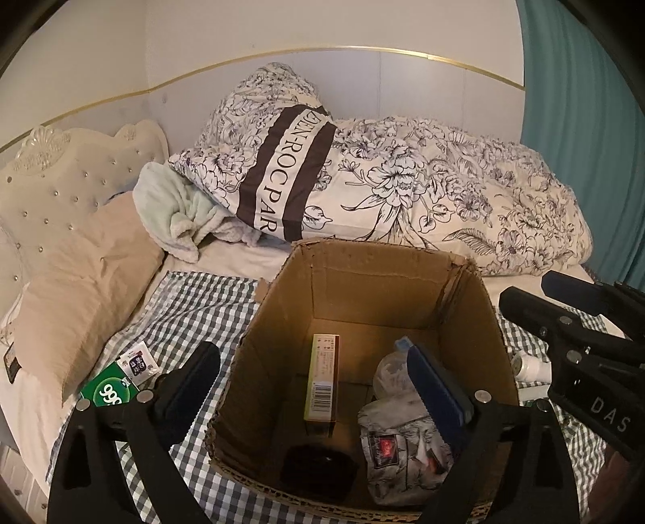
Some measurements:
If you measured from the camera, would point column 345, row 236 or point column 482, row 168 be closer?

point column 345, row 236

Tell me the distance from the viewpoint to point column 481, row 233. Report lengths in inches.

16.0

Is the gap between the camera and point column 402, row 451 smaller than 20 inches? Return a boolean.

True

